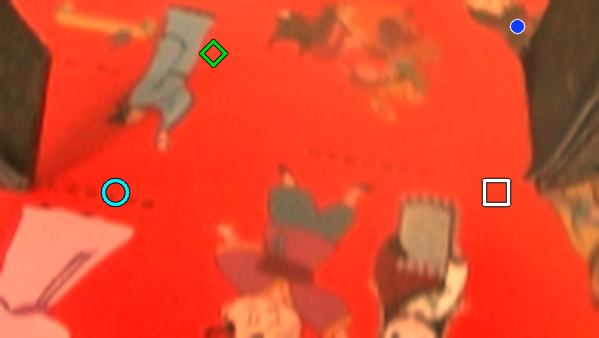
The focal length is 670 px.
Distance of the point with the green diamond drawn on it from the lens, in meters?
0.135
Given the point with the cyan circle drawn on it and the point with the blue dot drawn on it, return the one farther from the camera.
point with the blue dot drawn on it
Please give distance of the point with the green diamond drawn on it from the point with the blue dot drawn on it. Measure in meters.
0.064
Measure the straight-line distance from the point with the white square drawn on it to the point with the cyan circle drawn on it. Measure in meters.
0.058
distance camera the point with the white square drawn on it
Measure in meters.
0.096
